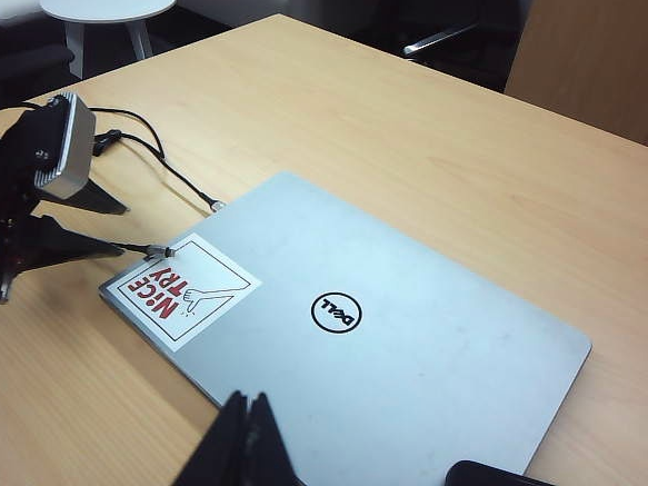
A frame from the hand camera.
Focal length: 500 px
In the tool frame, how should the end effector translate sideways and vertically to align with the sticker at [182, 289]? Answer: left: 9.1 cm, down: 18.5 cm
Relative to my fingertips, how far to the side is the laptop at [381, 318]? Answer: right: 6.9 cm
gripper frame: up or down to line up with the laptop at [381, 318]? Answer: down
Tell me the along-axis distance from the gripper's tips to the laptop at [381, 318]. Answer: 23.7 cm
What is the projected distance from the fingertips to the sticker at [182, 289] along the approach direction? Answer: 25.8 cm
